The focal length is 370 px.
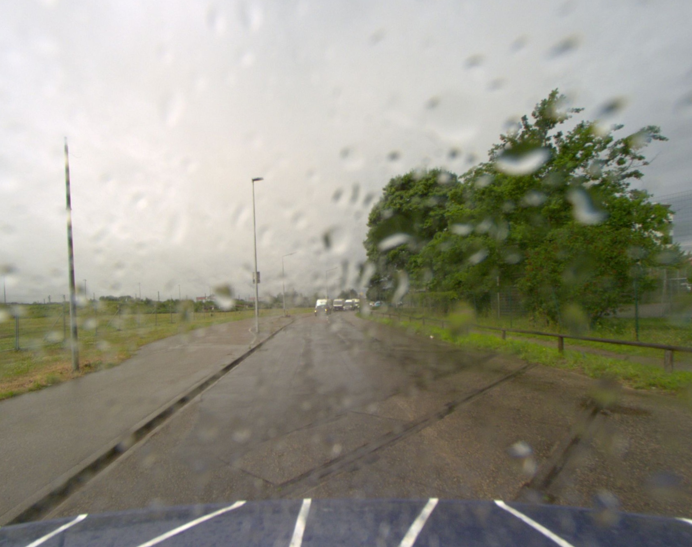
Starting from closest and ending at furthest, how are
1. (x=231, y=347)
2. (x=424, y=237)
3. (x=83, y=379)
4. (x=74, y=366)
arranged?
(x=83, y=379) < (x=74, y=366) < (x=231, y=347) < (x=424, y=237)

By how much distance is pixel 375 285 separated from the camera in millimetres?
43247

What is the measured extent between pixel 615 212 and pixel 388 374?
13773 mm

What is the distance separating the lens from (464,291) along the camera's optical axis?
92.3 feet

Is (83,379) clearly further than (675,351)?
No

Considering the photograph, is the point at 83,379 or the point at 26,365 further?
the point at 26,365

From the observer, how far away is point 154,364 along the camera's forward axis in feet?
33.1

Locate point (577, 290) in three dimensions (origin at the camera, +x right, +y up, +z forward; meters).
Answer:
(8.35, -0.70, 14.67)

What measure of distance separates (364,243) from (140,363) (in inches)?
1407

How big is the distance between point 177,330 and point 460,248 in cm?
1740

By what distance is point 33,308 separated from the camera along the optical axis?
1442 cm

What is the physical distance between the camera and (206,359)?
10892mm

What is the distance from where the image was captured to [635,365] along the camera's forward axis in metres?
9.24

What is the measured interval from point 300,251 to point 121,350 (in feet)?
126

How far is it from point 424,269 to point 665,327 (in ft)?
69.5

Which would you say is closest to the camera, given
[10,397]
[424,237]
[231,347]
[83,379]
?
[10,397]

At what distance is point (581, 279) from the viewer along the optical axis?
47.0 feet

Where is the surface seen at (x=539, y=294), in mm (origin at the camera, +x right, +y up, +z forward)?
(6953, -842, 14524)

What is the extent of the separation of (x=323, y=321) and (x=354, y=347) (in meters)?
19.6

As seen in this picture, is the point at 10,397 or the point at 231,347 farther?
the point at 231,347

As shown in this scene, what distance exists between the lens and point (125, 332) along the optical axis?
74.6ft

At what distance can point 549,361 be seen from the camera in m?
8.90

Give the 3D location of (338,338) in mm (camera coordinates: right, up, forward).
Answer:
(-425, -2954, 16663)
